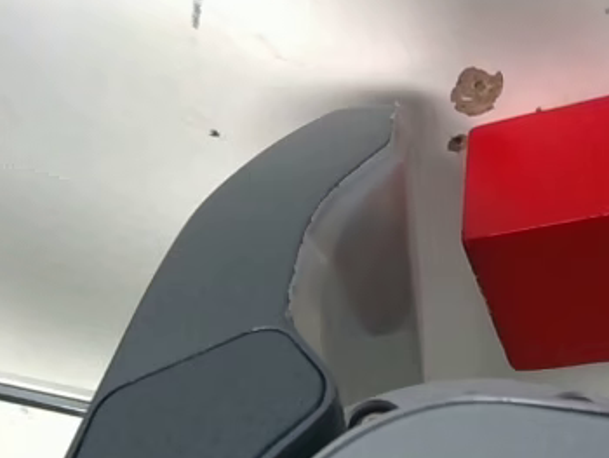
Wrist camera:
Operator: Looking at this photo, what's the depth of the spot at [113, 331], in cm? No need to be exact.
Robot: 23 cm
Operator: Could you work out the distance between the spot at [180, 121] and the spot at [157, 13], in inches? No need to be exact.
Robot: 1 in
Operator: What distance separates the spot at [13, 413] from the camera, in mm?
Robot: 275 mm
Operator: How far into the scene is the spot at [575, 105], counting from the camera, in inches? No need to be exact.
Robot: 6 in
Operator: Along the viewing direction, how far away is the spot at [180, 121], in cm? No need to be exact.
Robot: 17 cm
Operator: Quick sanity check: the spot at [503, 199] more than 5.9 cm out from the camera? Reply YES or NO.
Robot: YES
